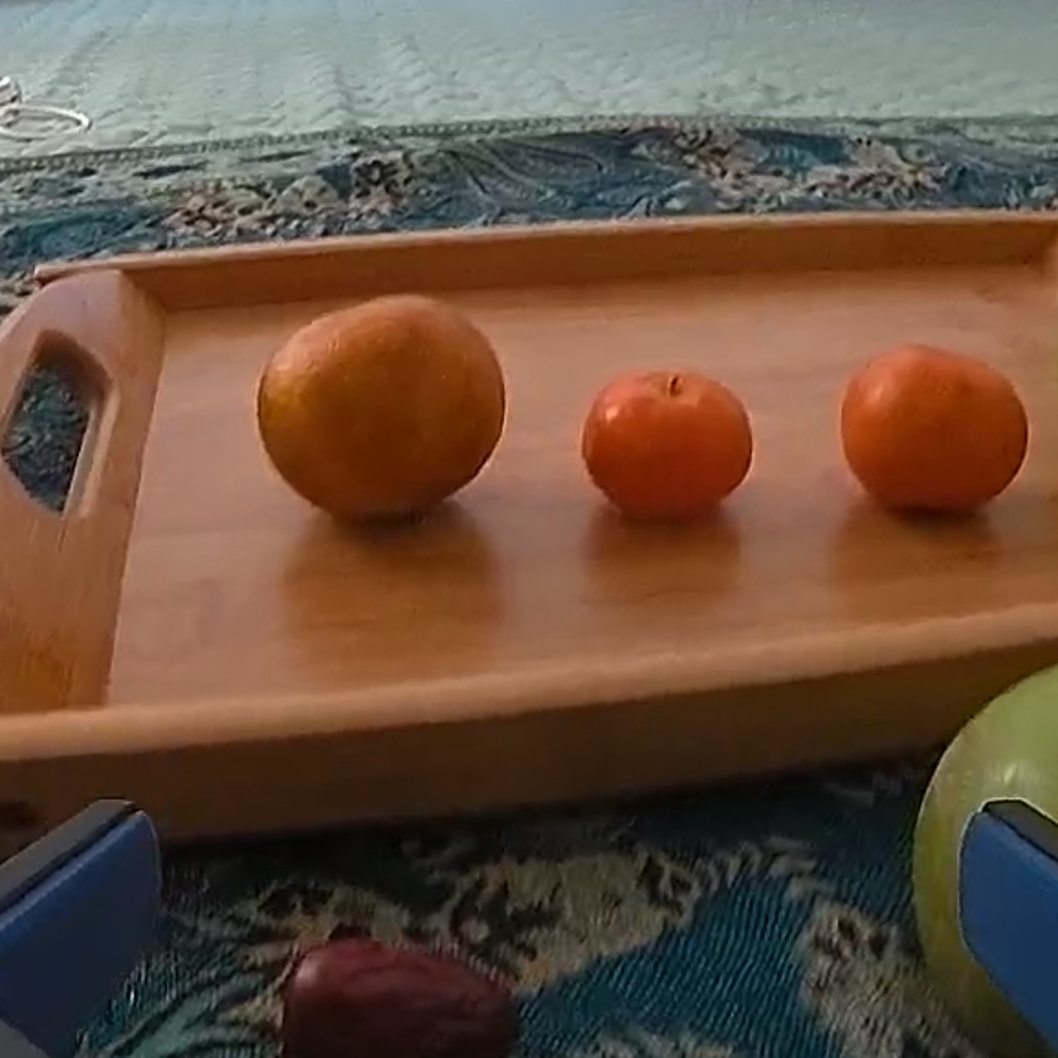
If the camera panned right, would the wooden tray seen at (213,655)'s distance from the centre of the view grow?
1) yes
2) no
1)
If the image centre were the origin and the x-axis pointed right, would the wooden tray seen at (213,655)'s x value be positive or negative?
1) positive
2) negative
2)
